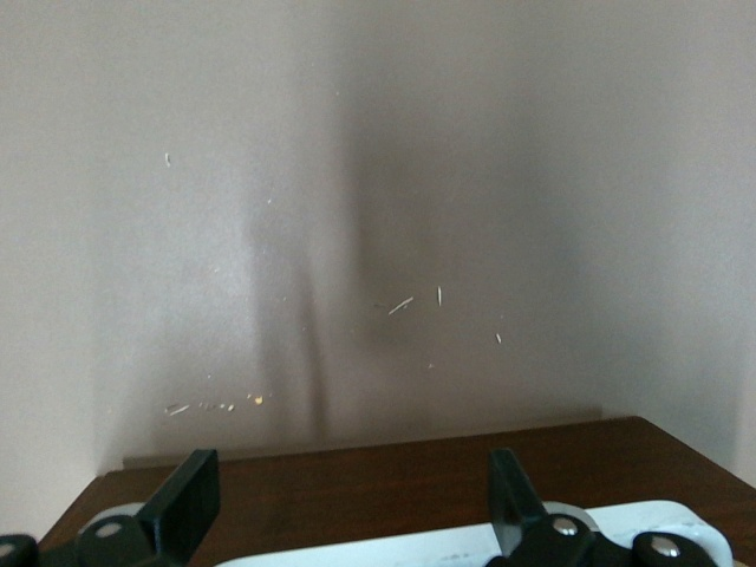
(1) How far the fingers are from the white handle located at (391, 551)?
Solution: 34 millimetres
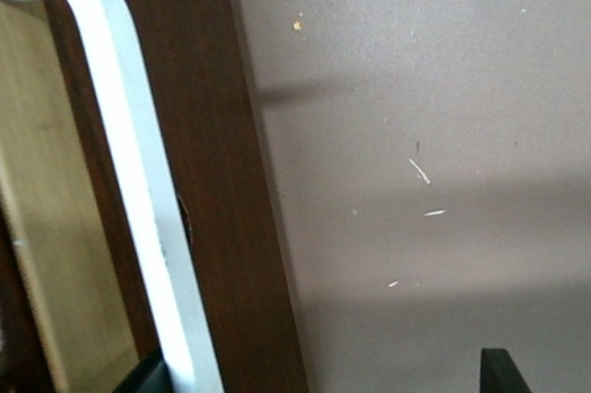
(2) How far the fingers are from the white bar handle located at (136, 176)?
Solution: 85 millimetres
